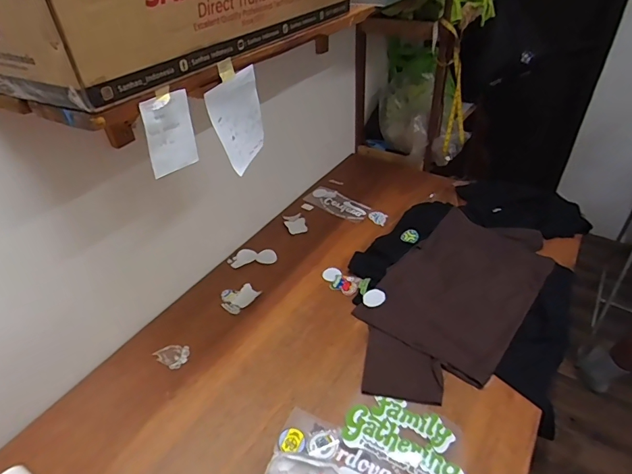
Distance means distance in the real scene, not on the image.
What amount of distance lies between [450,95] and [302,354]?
106.8 cm

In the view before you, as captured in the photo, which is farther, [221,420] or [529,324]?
[529,324]

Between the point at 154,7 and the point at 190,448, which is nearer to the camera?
the point at 154,7

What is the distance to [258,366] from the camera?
3.202 feet

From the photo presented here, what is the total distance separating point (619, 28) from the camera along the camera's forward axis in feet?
6.276

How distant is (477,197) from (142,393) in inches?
47.06

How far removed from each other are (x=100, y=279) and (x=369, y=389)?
0.690 meters

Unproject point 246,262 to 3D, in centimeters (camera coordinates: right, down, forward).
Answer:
(-21.1, 7.8, 126.3)

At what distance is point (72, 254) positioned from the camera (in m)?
0.952

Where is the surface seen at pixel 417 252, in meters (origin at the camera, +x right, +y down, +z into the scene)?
(0.299, 0.045, 1.232)

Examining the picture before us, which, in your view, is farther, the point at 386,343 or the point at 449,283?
the point at 449,283

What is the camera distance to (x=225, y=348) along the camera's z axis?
1026 millimetres

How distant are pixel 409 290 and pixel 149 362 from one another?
679 mm

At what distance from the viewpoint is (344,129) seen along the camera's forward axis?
5.740 ft

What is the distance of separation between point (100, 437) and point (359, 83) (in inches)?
56.45

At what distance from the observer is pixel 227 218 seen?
4.379 feet

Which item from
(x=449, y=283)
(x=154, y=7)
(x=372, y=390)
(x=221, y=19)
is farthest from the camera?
(x=449, y=283)

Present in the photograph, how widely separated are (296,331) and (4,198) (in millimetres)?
680

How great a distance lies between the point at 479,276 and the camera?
1.143m

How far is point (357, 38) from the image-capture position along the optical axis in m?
1.531

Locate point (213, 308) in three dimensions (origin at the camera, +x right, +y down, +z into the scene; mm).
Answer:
(-276, 193, 1132)

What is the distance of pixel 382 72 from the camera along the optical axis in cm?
172.4

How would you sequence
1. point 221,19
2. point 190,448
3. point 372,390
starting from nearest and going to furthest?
point 221,19, point 190,448, point 372,390
